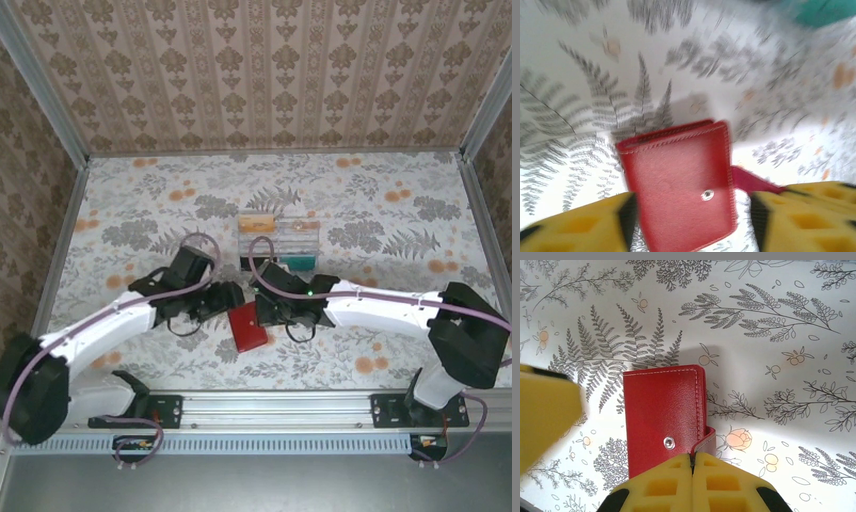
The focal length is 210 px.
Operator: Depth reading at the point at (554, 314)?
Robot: 211 mm.
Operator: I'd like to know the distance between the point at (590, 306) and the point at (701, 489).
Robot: 197 mm.
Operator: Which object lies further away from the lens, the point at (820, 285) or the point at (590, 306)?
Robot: The point at (590, 306).
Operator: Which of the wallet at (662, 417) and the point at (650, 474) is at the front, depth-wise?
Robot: The point at (650, 474).
